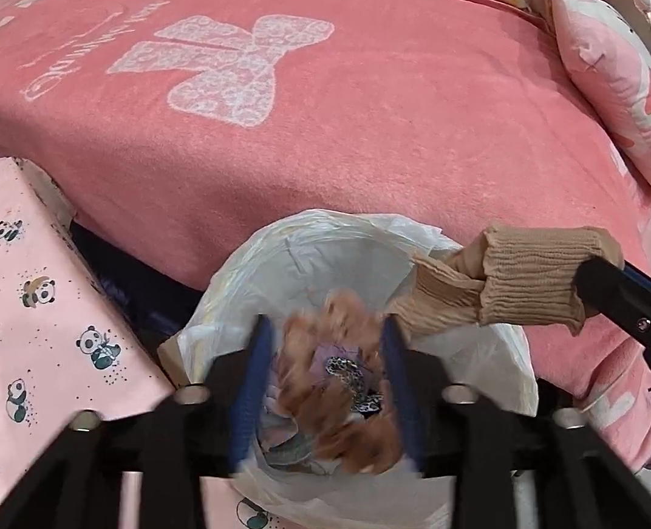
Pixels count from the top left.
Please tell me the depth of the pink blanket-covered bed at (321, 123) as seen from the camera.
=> 324 millimetres
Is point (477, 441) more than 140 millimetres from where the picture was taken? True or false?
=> false
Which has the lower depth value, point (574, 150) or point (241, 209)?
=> point (241, 209)
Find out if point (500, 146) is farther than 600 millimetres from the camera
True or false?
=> false
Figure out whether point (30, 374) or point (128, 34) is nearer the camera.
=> point (30, 374)
